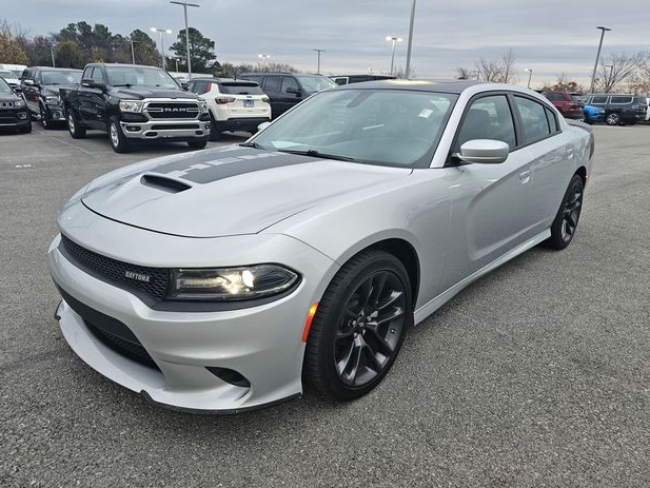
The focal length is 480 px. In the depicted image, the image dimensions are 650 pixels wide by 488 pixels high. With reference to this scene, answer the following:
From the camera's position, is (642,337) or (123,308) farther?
(642,337)

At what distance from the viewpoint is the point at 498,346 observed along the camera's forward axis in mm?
3038

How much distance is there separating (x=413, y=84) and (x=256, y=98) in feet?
32.2

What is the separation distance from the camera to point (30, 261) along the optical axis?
4.20 meters

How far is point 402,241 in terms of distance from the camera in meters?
2.55

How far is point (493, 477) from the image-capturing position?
201 cm

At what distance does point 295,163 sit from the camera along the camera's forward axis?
9.45 ft

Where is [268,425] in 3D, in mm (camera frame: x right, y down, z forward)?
(-270, 859, 2294)

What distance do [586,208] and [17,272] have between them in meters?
6.85

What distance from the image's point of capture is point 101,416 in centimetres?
230

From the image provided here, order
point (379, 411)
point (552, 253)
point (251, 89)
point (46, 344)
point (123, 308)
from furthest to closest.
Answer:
point (251, 89)
point (552, 253)
point (46, 344)
point (379, 411)
point (123, 308)

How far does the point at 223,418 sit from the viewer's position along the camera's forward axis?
7.64ft

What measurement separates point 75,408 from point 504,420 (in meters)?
2.09

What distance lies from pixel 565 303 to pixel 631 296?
24.5 inches

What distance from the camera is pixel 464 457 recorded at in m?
2.11

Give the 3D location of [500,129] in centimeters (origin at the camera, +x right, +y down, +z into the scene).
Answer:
(130, -85, 359)

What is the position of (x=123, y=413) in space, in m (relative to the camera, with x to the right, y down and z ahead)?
(-0.97, 0.82, 2.32)

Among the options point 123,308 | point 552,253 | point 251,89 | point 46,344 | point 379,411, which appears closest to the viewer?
point 123,308

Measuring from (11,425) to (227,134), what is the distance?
1392 centimetres

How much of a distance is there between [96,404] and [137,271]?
856mm

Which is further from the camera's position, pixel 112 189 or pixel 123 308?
pixel 112 189

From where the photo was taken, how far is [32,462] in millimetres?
2021
